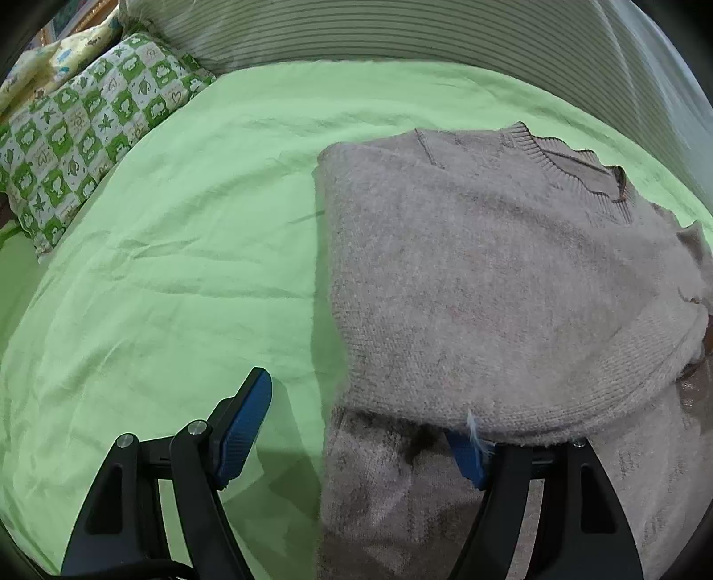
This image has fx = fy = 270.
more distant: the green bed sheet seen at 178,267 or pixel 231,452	the green bed sheet seen at 178,267
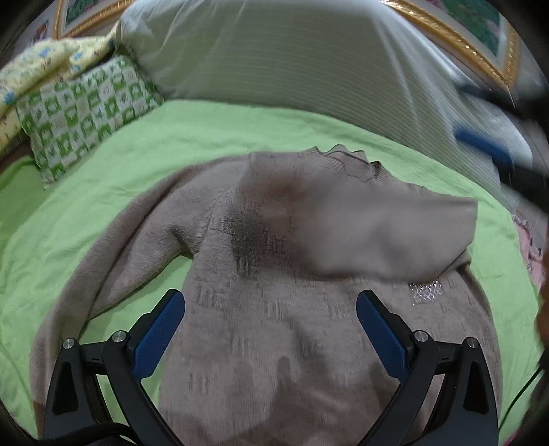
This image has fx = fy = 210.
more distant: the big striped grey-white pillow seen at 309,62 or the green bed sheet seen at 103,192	the big striped grey-white pillow
